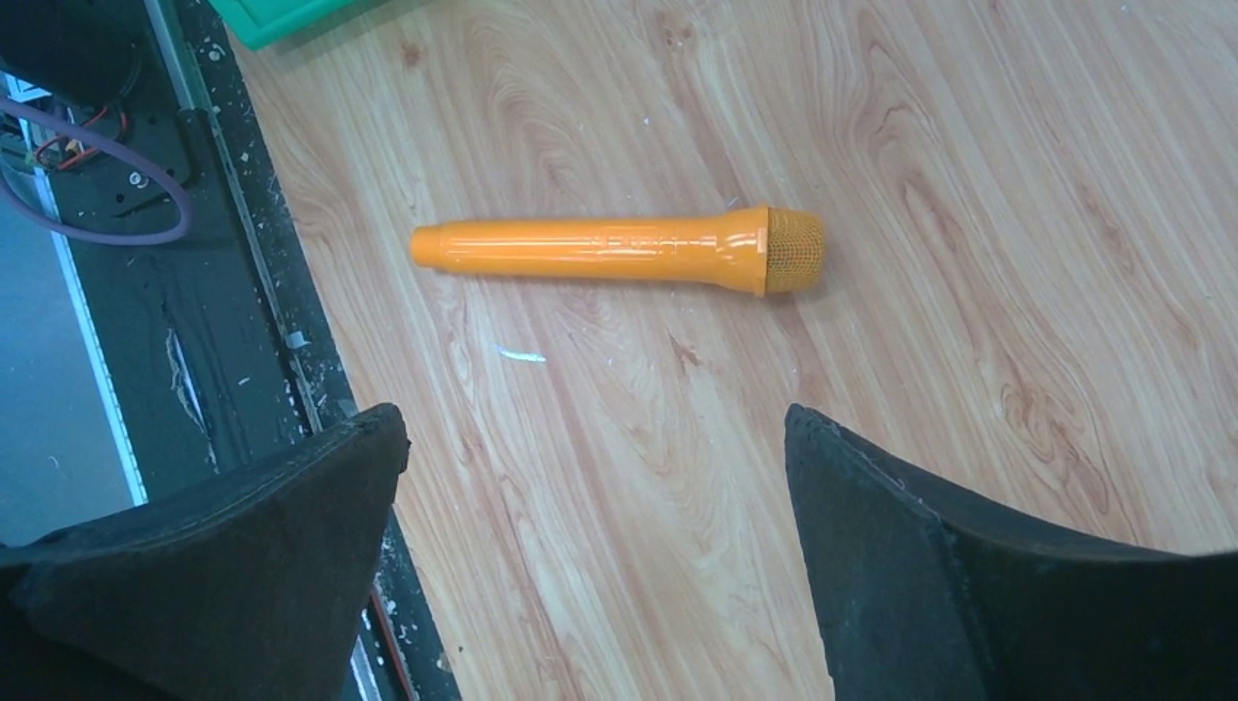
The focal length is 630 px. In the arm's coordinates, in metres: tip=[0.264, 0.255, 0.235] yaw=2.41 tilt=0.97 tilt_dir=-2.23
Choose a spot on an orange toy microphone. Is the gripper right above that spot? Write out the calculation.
Orange toy microphone: pixel (749, 249)
Where the gripper would land: (645, 411)
Error right in the image ≈ 0.058 m
Error up in the image ≈ 0.083 m
Image right, in the arm's axes = (cos(yaw), sin(yaw)) = (cos(2.41), sin(2.41)) = (-0.744, 0.668)
Image up, in the arm's axes = (-sin(yaw), cos(yaw)) = (-0.668, -0.744)
Move = error right · image right + error up · image up = 0.058 · (-0.744, 0.668) + 0.083 · (-0.668, -0.744) = (-0.099, -0.023) m
New position = tip + move = (0.264, 0.255) + (-0.099, -0.023) = (0.165, 0.232) m
Distance to move = √((-0.099)² + (-0.023)²) = 0.102 m
Lined up (within 0.02 m)? 0.102 ≥ 0.02, so no
